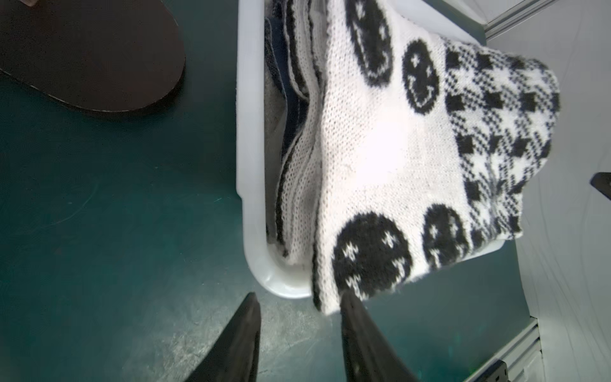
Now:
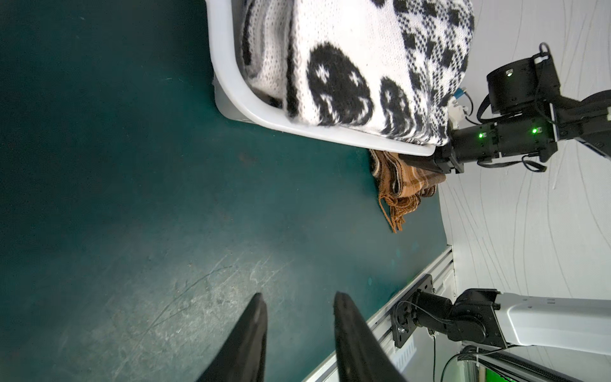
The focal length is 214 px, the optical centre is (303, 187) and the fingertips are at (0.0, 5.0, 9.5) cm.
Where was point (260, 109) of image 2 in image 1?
[290, 285]
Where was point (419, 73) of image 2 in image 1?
[478, 180]
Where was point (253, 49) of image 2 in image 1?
[284, 226]
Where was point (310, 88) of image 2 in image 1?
[335, 279]
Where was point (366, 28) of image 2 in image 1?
[409, 149]
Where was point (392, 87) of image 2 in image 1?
[439, 216]
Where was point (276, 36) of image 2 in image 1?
[305, 214]
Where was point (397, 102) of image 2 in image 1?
[447, 231]
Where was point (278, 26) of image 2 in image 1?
[308, 202]
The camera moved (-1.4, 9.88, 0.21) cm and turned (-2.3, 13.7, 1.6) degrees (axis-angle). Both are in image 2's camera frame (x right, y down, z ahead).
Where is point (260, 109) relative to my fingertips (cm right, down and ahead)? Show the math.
In image 1: (290, 285)
Lens distortion: small
Corrected for the turn = (290, 285) rotated by (2.3, -13.7, -1.6) degrees = (240, 280)
Parallax in y = 280 − 109 = 171 px
Pixels from centre = 280 − 187 = 93 px
Depth = (focal length × move down − pixels from centre × move ahead) / parallax = (214 × 9.88 − 93 × 0.21) / 171 = (2114.32 − 19.53) / 171 = 2094.79 / 171 = 12.3 cm
Right of the camera ≈ -2.5 cm
Down from the camera ≈ -4.1 cm
Offset = (right, down, depth) − fingertips = (-2.5, -4.1, 12.3) − (0.0, 5.0, 9.5) = (-2.5, -9.1, 2.8) cm
Between the fingers? no
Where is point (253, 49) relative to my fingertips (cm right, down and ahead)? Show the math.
In image 1: (284, 226)
Lens distortion: small
Corrected for the turn = (284, 226) rotated by (2.3, -13.7, -1.6) degrees = (232, 220)
Parallax in y = 220 − 49 = 171 px
Pixels from centre = 220 − 187 = 33 px
Depth = (focal length × move down − pixels from centre × move ahead) / parallax = (214 × 9.88 − 33 × 0.21) / 171 = (2114.32 − 6.93) / 171 = 2107.39 / 171 = 12.3 cm
Right of the camera ≈ -2.9 cm
Down from the camera ≈ -7.4 cm
Offset = (right, down, depth) − fingertips = (-2.9, -7.4, 12.3) − (0.0, 5.0, 9.5) = (-2.9, -12.4, 2.8) cm
Between the fingers? no
